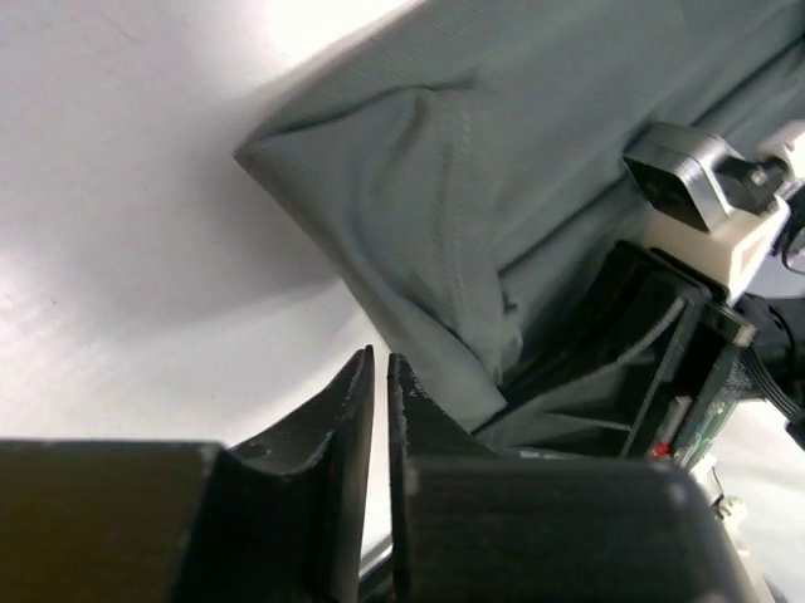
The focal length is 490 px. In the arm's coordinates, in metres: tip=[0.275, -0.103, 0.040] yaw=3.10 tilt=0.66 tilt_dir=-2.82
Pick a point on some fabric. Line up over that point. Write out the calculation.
Fabric: at (448, 162)
Where the gripper would land: (326, 305)
Error right in the image ≈ 0.039 m
Error up in the image ≈ 0.048 m
Image right, in the arm's axes = (cos(yaw), sin(yaw)) = (cos(3.10), sin(3.10)) = (-0.999, 0.042)
Image up, in the arm's axes = (-sin(yaw), cos(yaw)) = (-0.042, -0.999)
Move = error right × image right + error up × image up = 0.039 × (-0.999, 0.042) + 0.048 × (-0.042, -0.999) = (-0.041, -0.046) m
Goal = tip + move = (0.275, -0.103) + (-0.041, -0.046) = (0.234, -0.149) m
Length of the move = √((-0.041)² + (-0.046)²) = 0.062 m
Lined up before moving (within 0.02 m)? 0.062 ≥ 0.02, so no
